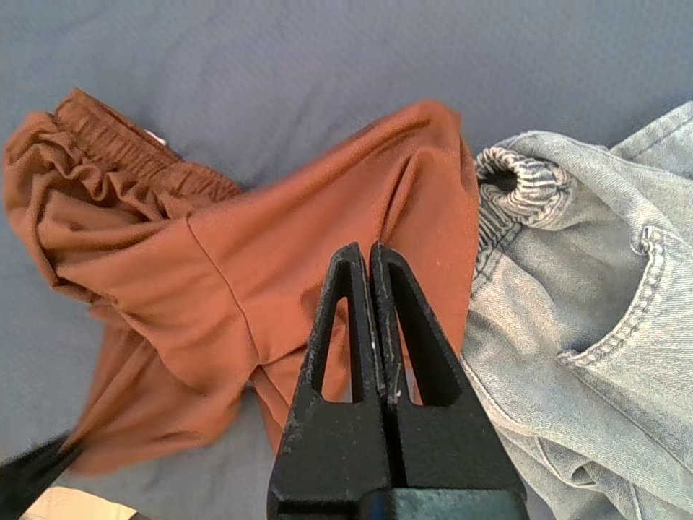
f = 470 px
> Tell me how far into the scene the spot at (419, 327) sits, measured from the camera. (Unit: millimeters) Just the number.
101
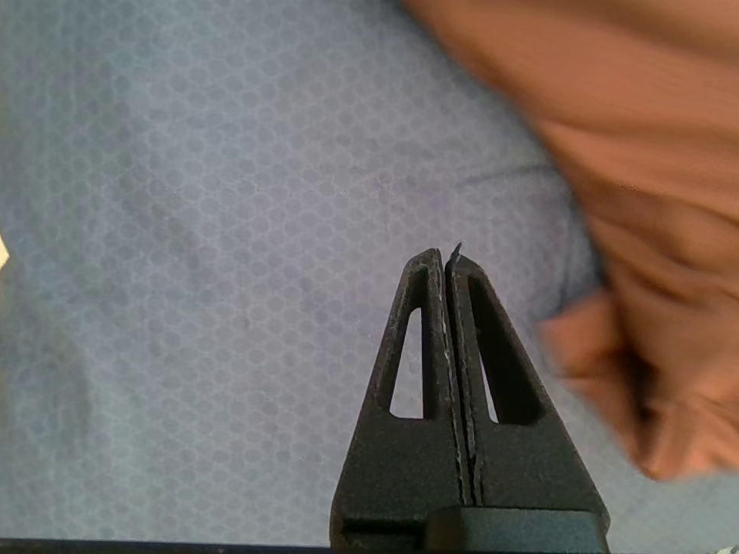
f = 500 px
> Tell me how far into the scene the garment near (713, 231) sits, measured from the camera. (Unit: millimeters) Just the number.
191
